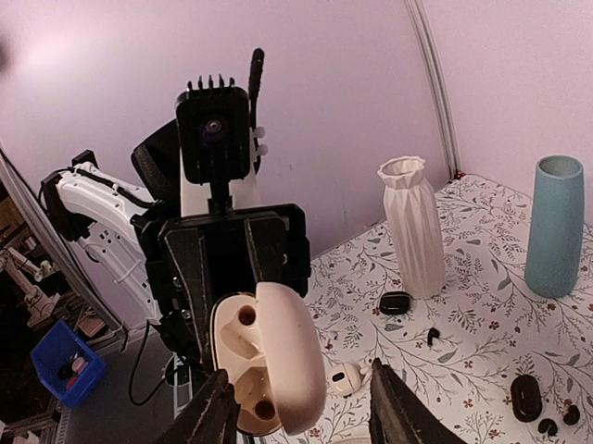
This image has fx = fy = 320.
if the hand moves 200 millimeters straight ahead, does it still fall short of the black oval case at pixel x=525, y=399 No.
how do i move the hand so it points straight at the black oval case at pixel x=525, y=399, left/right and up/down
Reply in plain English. Translate 280 millimeters right and 229 millimeters down.
